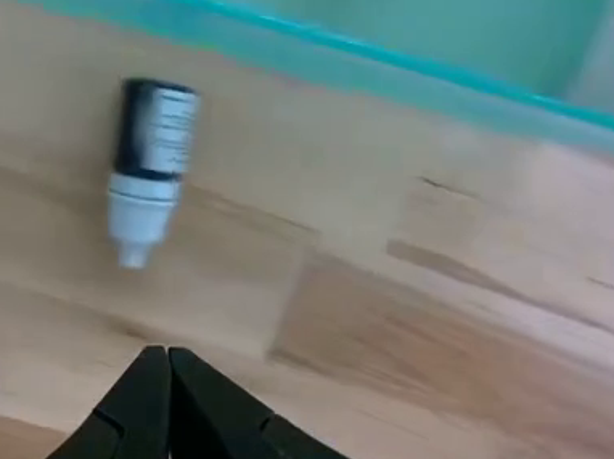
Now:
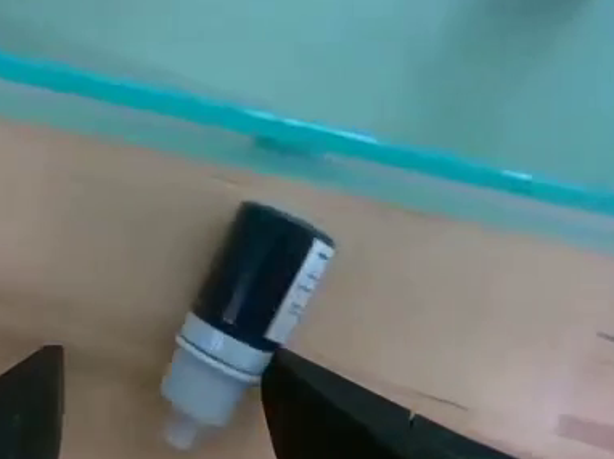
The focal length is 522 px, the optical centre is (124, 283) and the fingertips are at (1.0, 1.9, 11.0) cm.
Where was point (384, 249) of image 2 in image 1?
[251, 103]
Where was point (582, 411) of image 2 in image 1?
[408, 237]
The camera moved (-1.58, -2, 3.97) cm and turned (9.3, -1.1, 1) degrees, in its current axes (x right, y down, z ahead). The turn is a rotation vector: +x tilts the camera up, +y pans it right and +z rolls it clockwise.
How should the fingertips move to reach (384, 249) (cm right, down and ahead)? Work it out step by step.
In image 1: (251, 103)
Lens distortion: small
With the camera's turn undone = (251, 103) rotated by (-9.3, 1.1, -1) degrees = (254, 191)
Shift in x = 254 - 384 = -130 px
Pixels from centre = 254 - 124 = 130 px
Depth = (focal length * move right - pixels from centre * move ahead) / shift = (522 * (-1.58) - 130 * 3.97) / (-130) = (-824.76 - 516.1) / (-130) = -1340.86 / (-130) = 10.3 cm
Right of the camera = (x - centre x) * depth / focal length = (384 - 124) * 10.3 / 522 = 5.1 cm
Down from the camera = (y - centre y) * depth / focal length = (249 - 283) * 10.3 / 522 = -0.7 cm
Offset = (right, down, depth) - fingertips = (5.1, -0.7, 10.3) - (1.0, 1.9, 11.0) = (4.1, -2.6, -0.7) cm
Would the fingertips close on that exact spot? no
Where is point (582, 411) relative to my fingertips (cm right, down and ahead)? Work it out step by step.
In image 1: (408, 237)
Lens distortion: small
With the camera's turn undone = (408, 237) rotated by (-9.3, 1.1, -1) degrees = (420, 317)
Shift in x = 420 - 582 = -162 px
Pixels from centre = 420 - 124 = 296 px
Depth = (focal length * move right - pixels from centre * move ahead) / shift = (522 * (-1.58) - 296 * 3.97) / (-162) = (-824.76 - 1175.12) / (-162) = -1999.88 / (-162) = 12.3 cm
Right of the camera ≈ 11.0 cm
Down from the camera ≈ 3.1 cm
Offset = (right, down, depth) - fingertips = (11.0, 3.1, 12.3) - (1.0, 1.9, 11.0) = (10.0, 1.2, 1.3) cm
Would the fingertips close on that exact spot? no
